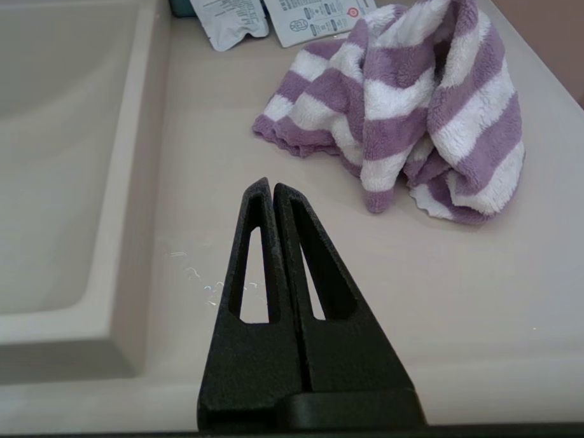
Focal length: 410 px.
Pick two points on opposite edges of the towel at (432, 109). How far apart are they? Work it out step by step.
Real size ≈ 17.3 cm
Endpoints: (331, 41), (521, 170)
Apparent size = √((521 − 331)² + (170 − 41)²) = 230 px
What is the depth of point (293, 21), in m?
0.41
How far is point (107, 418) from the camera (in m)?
0.23
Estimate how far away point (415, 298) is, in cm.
26.1
